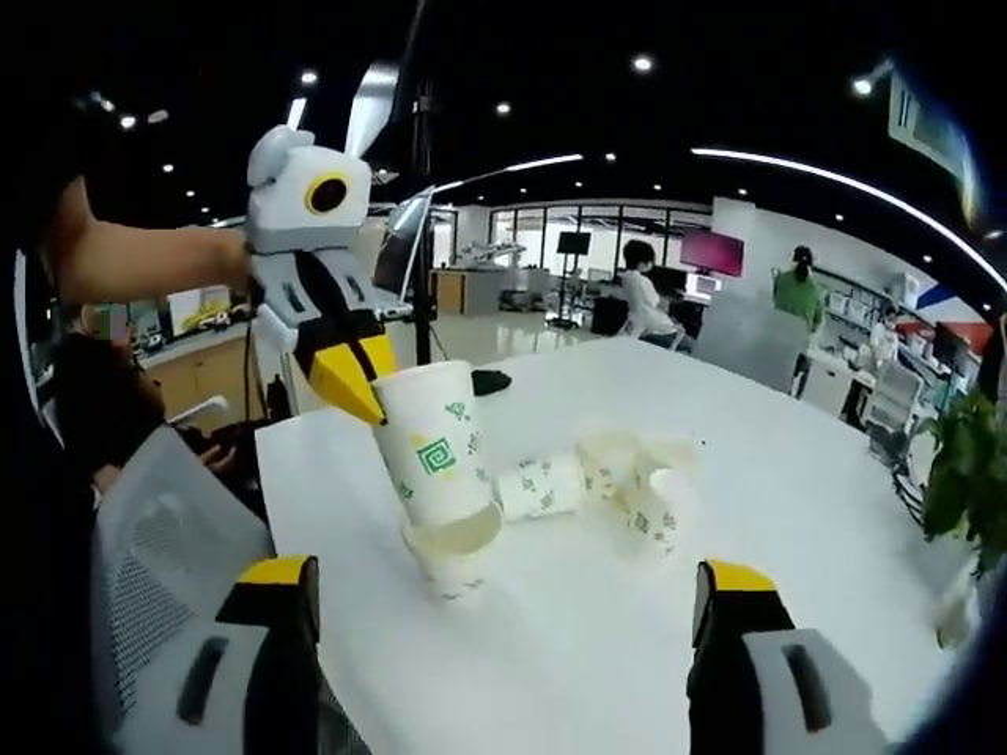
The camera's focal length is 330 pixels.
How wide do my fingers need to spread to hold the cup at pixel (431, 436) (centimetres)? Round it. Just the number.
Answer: 6
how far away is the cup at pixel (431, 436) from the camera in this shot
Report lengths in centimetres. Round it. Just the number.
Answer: 17
